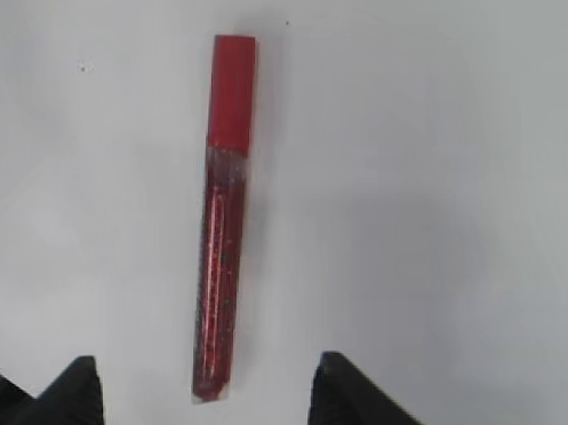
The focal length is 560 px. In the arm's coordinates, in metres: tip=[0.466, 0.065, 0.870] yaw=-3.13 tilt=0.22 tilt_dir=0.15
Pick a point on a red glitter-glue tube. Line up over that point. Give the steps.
Red glitter-glue tube: pixel (234, 51)
Where the gripper would land: (246, 236)
Gap right in the image: about -0.005 m
Gap up in the image: about 0.057 m
Image right, in the arm's axes = (cos(yaw), sin(yaw)) = (cos(-3.13), sin(-3.13)) = (-1.000, -0.012)
Image up, in the arm's axes = (-sin(yaw), cos(yaw)) = (0.012, -1.000)
Move = gap right * image right + gap up * image up = -0.005 * (-1.000, -0.012) + 0.057 * (0.012, -1.000) = (0.006, -0.057) m
Target = tip + move = (0.466, 0.065) + (0.006, -0.057) = (0.472, 0.008) m
Distance to move = sqrt(0.006^2 + (-0.057)^2) = 0.057 m
Lined up before the move (within 0.02 m)? 0.057 >= 0.02, so no
